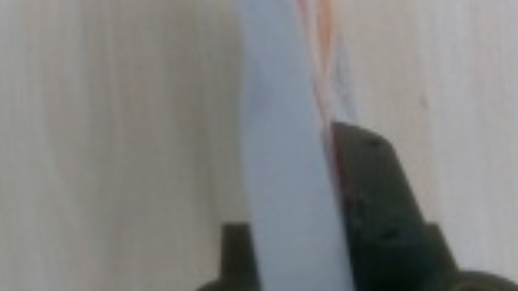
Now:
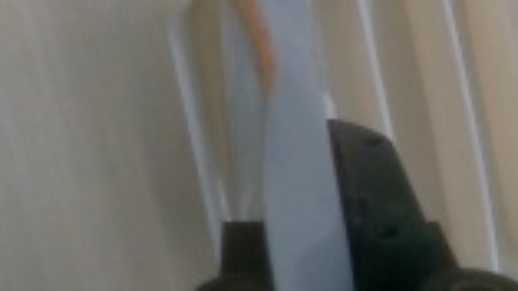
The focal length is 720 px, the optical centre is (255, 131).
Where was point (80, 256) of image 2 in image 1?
out of view
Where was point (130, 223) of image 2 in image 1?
out of view
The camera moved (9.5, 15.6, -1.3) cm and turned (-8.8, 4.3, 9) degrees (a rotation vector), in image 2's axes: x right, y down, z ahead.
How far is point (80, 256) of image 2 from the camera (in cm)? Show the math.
In image 1: out of view, so can't triangulate
Depth by eye ≈ 30.3 cm
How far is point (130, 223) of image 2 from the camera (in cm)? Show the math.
In image 1: out of view, so can't triangulate
Depth by eye ≈ 30.3 cm
